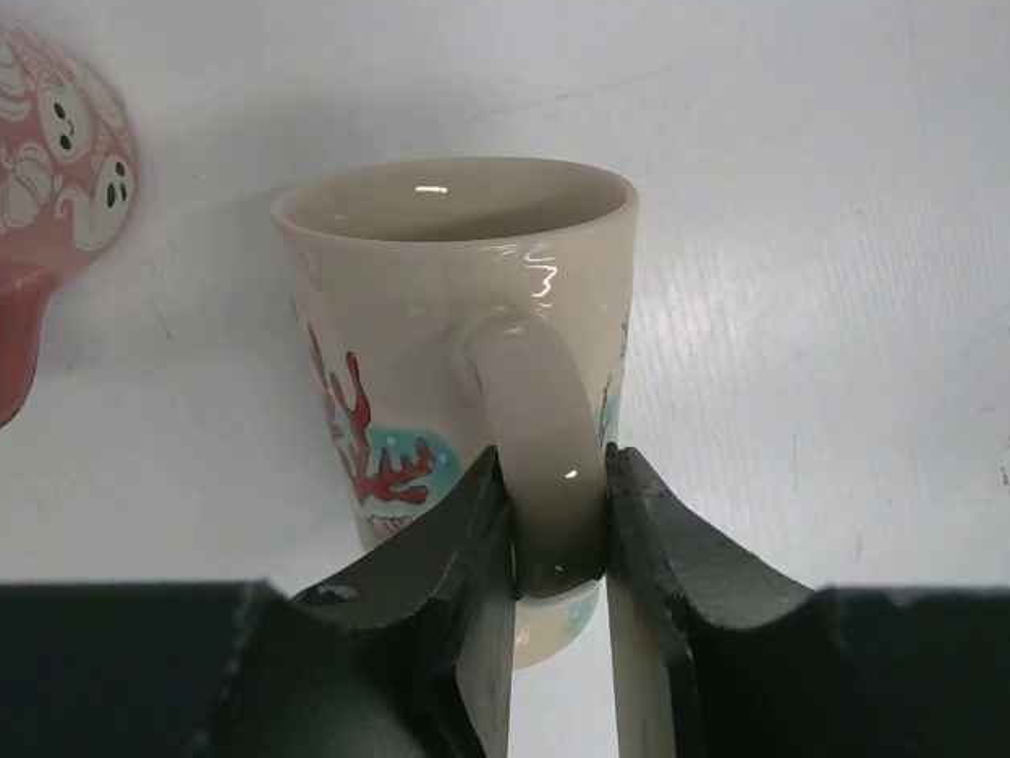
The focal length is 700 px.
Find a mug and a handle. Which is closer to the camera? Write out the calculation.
Mug: at (8, 143), depth ≈ 17.4 cm
Handle: at (518, 365), depth ≈ 12.8 cm
Comparison: 12.8 < 17.4
Closer: handle
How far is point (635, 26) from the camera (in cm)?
27.1
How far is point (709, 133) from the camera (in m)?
0.280
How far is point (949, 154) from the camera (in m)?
0.296
